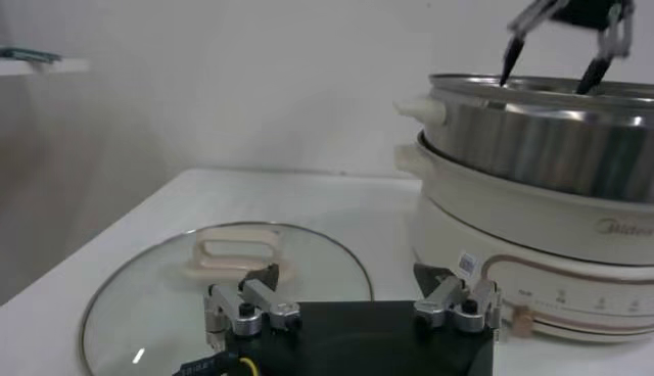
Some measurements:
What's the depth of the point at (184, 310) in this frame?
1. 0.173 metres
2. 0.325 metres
2
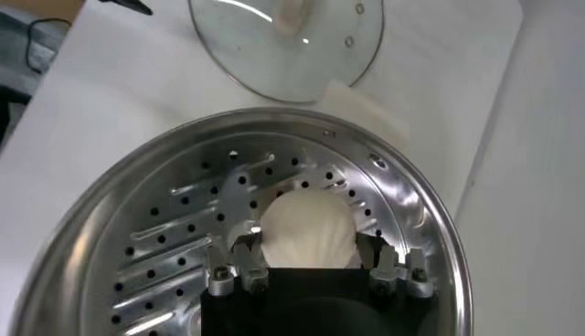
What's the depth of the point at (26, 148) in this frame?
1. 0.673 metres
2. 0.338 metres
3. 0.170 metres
2
